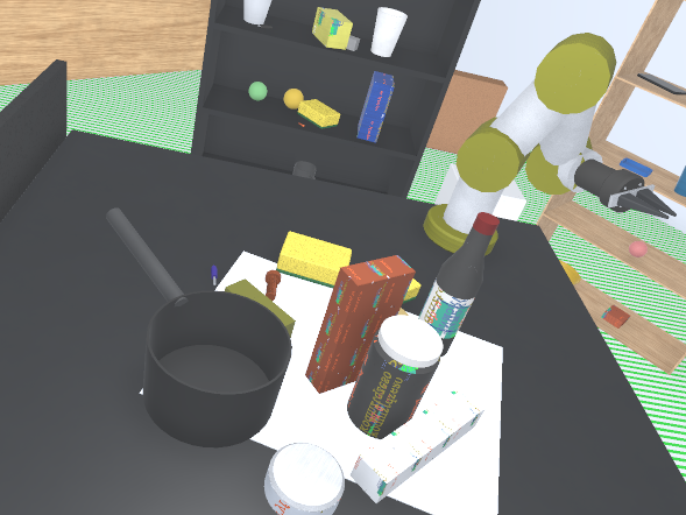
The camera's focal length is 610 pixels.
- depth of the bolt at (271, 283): 0.93 m
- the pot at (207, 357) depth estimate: 0.80 m
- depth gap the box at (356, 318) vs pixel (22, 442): 0.11 m
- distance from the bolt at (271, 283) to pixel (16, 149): 0.48 m
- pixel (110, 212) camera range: 0.80 m
